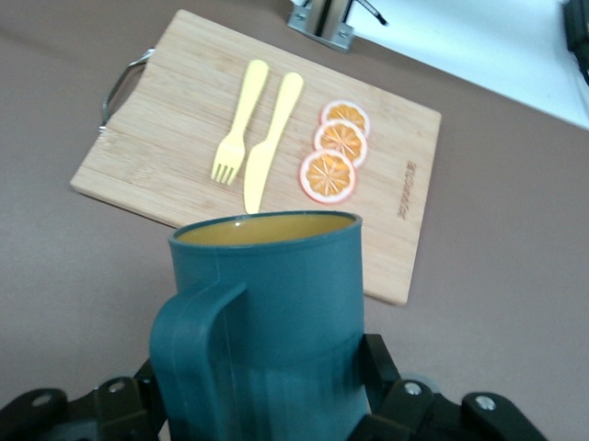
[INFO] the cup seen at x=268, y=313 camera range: 111 mm
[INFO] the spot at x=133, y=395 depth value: 105 mm
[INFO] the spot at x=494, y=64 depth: 512 mm
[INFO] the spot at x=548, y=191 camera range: 442 mm
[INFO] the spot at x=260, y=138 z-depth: 365 mm
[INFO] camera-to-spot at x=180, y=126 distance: 354 mm
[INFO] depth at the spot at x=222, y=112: 368 mm
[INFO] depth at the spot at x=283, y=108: 378 mm
